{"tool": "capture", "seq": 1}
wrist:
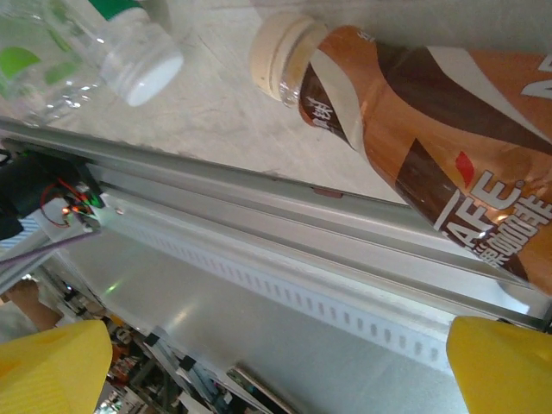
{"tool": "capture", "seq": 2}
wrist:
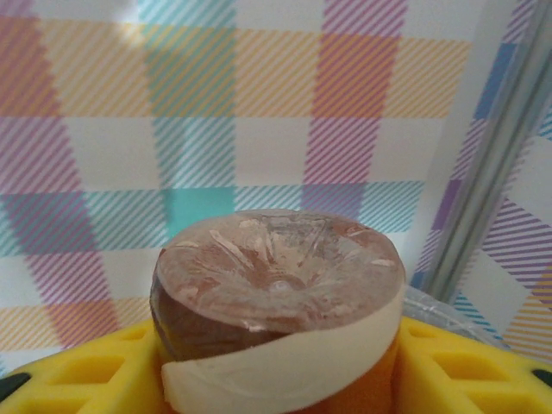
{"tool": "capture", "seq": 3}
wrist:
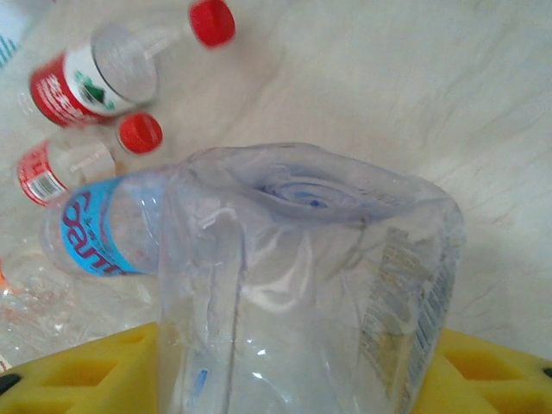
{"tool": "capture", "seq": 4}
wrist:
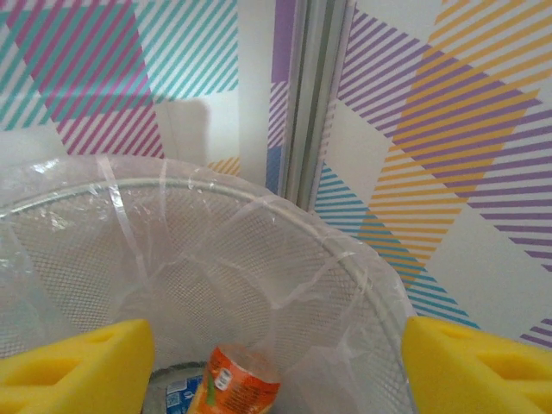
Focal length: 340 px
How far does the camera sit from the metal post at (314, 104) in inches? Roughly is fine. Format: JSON {"value_in": 15}
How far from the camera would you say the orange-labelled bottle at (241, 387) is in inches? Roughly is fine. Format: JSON {"value_in": 10}
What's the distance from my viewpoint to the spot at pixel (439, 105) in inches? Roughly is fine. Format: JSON {"value_in": 10}
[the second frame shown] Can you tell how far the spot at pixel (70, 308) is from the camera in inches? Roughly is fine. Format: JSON {"value_in": 19}
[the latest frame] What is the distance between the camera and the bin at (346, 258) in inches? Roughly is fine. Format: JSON {"value_in": 7}
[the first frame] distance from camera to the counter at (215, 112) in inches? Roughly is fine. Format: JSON {"value_in": 8}
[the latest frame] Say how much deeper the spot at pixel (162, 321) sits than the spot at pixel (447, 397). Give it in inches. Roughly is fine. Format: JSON {"value_in": 9}
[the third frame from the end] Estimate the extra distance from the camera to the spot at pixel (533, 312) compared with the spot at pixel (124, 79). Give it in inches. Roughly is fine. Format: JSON {"value_in": 4}
